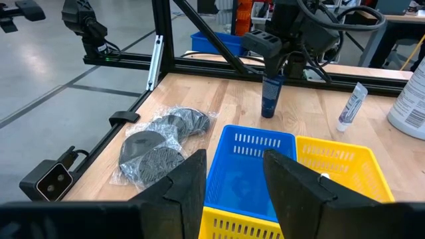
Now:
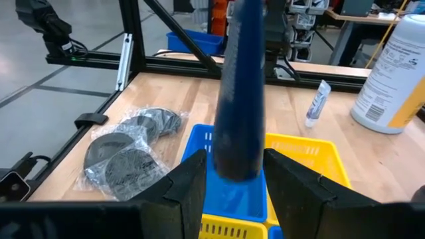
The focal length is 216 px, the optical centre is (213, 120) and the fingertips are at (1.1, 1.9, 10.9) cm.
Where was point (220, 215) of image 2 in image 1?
[247, 215]
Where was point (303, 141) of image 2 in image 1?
[336, 146]
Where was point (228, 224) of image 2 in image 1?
[255, 224]
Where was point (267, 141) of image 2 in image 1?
[298, 143]
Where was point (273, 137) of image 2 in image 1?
[303, 140]
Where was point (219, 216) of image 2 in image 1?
[246, 216]
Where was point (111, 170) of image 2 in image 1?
[144, 166]
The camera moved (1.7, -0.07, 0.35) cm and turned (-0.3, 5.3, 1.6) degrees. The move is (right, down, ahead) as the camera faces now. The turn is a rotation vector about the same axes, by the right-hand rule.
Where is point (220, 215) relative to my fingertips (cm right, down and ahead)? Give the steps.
Same point in image 1: (247, 215)
Lens distortion: small
With the camera's turn undone = (247, 215) rotated by (0.3, -5.3, -1.6) degrees = (229, 212)
Parallax in x = 229 - 220 = 9 px, too small to triangulate
Depth ~ 23.2 cm
Right of the camera = (x - centre x) * depth / focal length = (220 - 213) * 23.2 / 216 = 0.8 cm
Down from the camera = (y - centre y) * depth / focal length = (215 - 120) * 23.2 / 216 = 10.2 cm
Offset = (right, down, depth) - fingertips = (0.8, 10.2, 23.2) - (1.1, 1.9, 10.9) = (-0.3, 8.3, 12.3) cm
Would the fingertips close on that exact spot? no
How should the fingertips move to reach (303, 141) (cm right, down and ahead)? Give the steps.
Same point in image 1: (336, 146)
Lens distortion: small
With the camera's turn undone = (336, 146) rotated by (0.3, -5.3, -1.6) degrees = (311, 141)
Parallax in x = 311 - 303 = 8 px, too small to triangulate
Depth ~ 34.0 cm
Right of the camera = (x - centre x) * depth / focal length = (303 - 213) * 34.0 / 216 = 14.2 cm
Down from the camera = (y - centre y) * depth / focal length = (141 - 120) * 34.0 / 216 = 3.3 cm
Offset = (right, down, depth) - fingertips = (14.2, 3.3, 34.0) - (1.1, 1.9, 10.9) = (13.1, 1.4, 23.1) cm
Would the fingertips close on that exact spot? no
